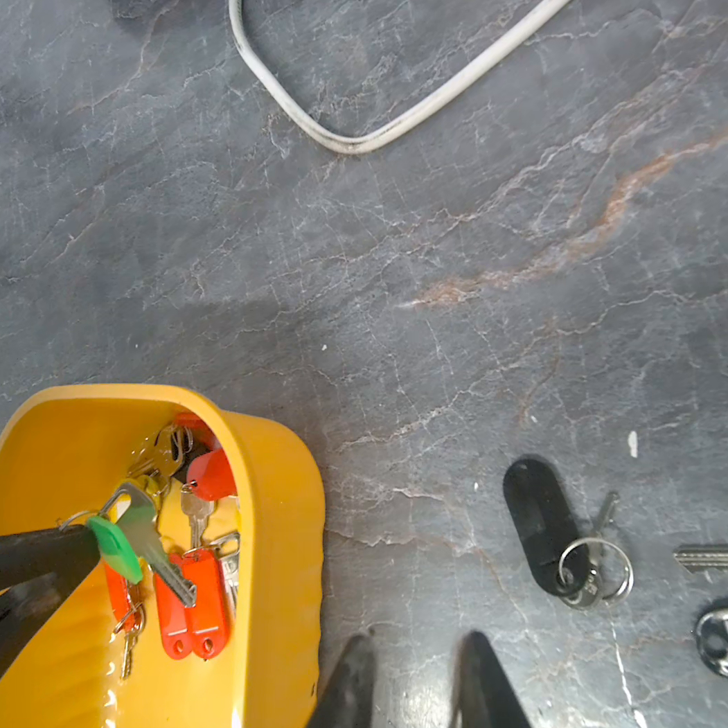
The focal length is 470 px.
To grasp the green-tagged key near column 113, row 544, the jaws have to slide left.
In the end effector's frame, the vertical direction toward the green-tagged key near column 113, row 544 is down.
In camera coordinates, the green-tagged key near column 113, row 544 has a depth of 19.2 cm.
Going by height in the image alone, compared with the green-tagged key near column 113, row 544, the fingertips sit lower.
